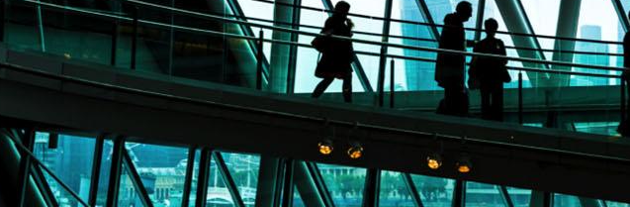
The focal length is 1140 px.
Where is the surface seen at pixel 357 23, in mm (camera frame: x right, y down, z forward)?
(1130, -2131, 30372)

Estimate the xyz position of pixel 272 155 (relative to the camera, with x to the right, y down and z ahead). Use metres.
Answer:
(-0.67, 0.83, 18.64)

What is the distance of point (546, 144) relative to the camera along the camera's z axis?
1688 centimetres

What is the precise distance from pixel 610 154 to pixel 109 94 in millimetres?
7828

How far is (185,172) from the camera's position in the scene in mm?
29092

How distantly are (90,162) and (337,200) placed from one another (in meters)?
6.22

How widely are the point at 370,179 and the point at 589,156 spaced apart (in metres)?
10.4

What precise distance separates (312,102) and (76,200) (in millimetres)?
11119

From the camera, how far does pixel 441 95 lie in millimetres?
17587

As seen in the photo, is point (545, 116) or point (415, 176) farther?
point (415, 176)

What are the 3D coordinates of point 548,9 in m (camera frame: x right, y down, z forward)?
(5.89, -2.37, 28.34)

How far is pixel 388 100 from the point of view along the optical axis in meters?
18.0

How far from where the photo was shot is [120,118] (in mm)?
18465

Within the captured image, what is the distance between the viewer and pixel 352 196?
26.7 meters

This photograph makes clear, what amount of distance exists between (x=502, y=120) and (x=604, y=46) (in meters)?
10.4

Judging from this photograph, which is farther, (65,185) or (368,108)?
(65,185)

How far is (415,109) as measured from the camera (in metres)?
17.7

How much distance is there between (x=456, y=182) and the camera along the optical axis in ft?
83.4

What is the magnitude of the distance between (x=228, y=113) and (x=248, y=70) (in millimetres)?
805

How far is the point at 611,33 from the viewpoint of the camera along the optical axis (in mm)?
27616

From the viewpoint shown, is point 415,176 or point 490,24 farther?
point 415,176
